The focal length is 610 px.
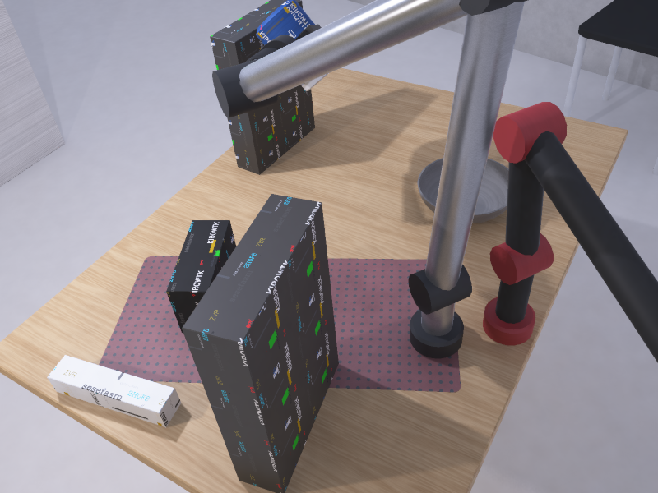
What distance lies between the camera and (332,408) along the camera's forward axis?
0.823 meters

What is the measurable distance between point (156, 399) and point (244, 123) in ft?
1.828

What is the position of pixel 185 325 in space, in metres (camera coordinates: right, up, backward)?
(-0.131, -0.072, -0.554)

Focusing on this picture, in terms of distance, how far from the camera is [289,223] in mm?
646

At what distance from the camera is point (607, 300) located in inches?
71.95

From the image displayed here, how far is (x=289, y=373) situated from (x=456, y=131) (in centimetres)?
31.5

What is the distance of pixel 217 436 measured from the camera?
805mm

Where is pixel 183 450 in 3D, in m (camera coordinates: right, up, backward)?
(-0.189, -0.267, -0.794)

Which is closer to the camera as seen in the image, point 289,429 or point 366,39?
point 366,39

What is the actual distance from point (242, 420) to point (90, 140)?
2.372 meters

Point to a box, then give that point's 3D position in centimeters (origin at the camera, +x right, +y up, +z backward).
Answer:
(268, 340), at (-5.9, -9.2, -59.4)

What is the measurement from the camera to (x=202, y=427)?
81.6cm

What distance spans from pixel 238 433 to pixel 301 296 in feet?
0.542

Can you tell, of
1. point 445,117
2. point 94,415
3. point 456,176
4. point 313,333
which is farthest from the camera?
point 445,117

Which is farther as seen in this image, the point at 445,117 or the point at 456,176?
the point at 445,117

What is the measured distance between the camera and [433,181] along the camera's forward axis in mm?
1128

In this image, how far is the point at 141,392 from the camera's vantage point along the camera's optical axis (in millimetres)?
820

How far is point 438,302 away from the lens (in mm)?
788
